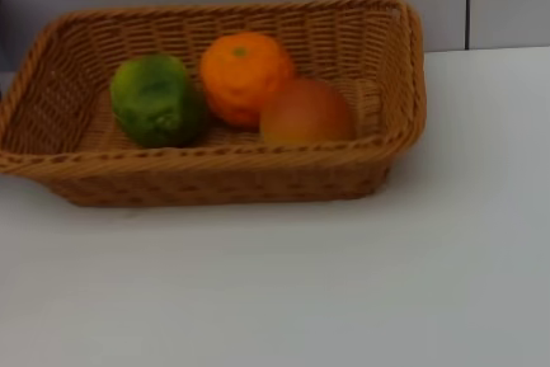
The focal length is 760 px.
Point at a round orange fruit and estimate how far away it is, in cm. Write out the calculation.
Location: (247, 66)
Endpoints: (214, 112), (269, 37)
Apparent span = √((269 − 214)² + (112 − 37)²) = 93 px
True span ≈ 6.9 cm
Distance from the camera = focal length × true span / apparent span = 760 × 6.9 / 93 = 56.4 cm
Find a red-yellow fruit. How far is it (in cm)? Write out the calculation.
Location: (305, 113)
Endpoints: (262, 111), (351, 111)
Apparent span = 351 − 262 = 89 px
True span ≈ 6.2 cm
Distance from the camera = focal length × true span / apparent span = 760 × 6.2 / 89 = 52.9 cm
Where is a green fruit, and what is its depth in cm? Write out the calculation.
Location: (159, 107)
Endpoints: (119, 125), (191, 81)
Apparent span = √((191 − 119)² + (125 − 81)²) = 84 px
True span ≈ 5.9 cm
Distance from the camera = focal length × true span / apparent span = 760 × 5.9 / 84 = 53.4 cm
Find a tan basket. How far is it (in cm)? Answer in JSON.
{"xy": [53, 133], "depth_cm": 56.9}
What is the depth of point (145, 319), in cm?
48.3
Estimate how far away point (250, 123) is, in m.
0.57
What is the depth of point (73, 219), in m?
0.55
